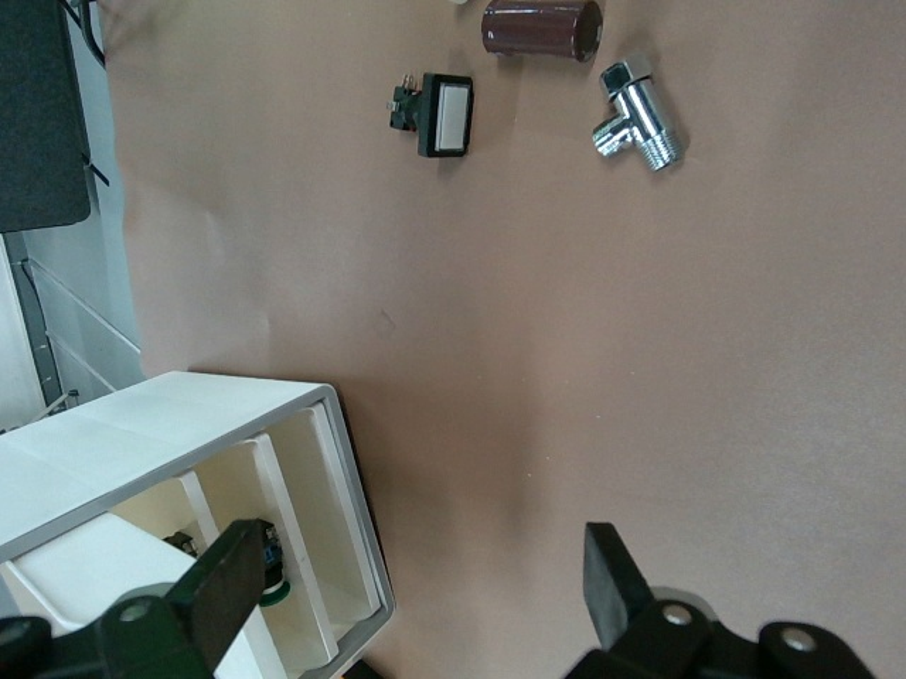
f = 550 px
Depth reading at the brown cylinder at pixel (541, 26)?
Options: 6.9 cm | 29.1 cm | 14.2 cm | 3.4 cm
29.1 cm
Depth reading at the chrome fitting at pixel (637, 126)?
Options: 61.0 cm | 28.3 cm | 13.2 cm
28.3 cm
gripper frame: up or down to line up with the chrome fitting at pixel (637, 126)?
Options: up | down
up
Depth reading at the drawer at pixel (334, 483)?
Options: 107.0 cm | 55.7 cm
55.7 cm
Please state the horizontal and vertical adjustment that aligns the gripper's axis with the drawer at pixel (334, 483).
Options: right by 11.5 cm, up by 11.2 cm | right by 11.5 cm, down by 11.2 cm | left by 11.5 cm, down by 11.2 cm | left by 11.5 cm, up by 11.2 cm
left by 11.5 cm, down by 11.2 cm
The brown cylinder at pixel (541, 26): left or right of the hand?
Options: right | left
right
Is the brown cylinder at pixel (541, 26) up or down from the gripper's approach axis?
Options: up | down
up
